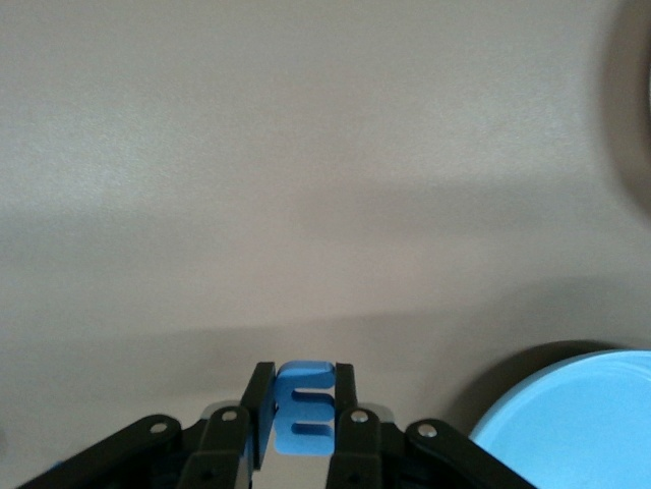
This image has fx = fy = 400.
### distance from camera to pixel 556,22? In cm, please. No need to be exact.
21 centimetres

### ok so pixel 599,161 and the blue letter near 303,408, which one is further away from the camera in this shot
Pixel 599,161

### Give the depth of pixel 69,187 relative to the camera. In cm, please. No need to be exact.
21 centimetres

